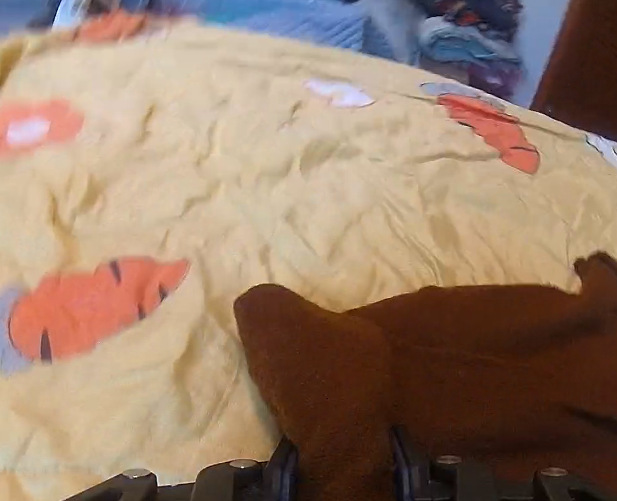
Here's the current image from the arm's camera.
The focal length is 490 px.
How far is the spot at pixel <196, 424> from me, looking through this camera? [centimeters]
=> 15.3cm
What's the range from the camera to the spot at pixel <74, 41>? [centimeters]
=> 46.7cm
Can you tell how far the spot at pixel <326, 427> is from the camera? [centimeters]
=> 14.0cm
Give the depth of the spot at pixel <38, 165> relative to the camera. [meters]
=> 0.269m
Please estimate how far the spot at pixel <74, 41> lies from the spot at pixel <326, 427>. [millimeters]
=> 515mm
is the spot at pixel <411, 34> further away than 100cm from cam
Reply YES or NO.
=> YES
